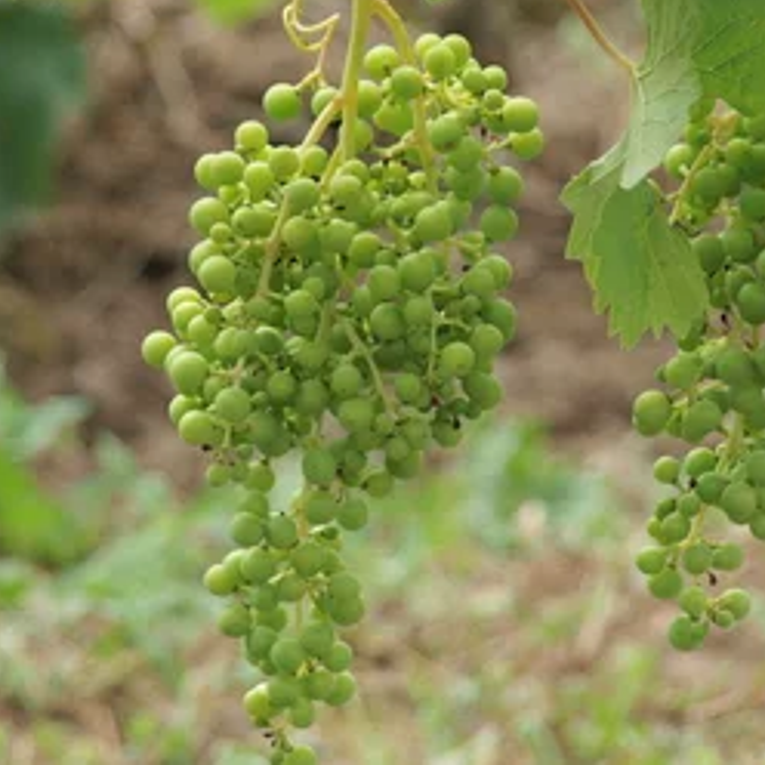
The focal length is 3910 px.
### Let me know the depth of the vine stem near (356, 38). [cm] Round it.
About 106 centimeters.

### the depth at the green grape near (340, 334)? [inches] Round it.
About 41 inches.

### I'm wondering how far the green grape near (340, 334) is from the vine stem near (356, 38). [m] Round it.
About 0.08 meters.

